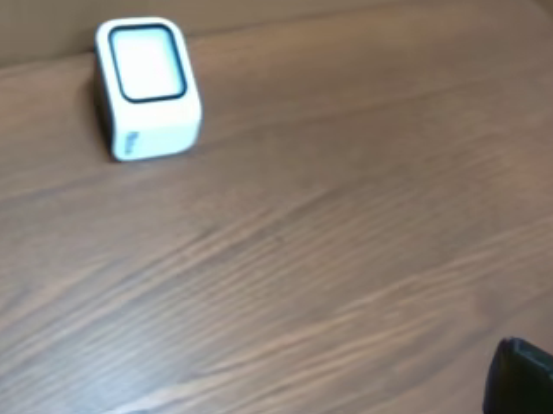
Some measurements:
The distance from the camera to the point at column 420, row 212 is 0.670 meters.
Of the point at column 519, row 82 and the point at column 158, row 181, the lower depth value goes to the point at column 158, row 181.
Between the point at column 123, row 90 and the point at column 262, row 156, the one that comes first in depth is the point at column 123, row 90.
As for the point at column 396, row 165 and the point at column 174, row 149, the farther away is the point at column 396, row 165.
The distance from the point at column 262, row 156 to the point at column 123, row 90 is 0.178 meters.
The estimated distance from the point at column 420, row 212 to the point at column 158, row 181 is 0.300 meters.
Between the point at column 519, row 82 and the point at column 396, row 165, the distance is 0.314 meters.
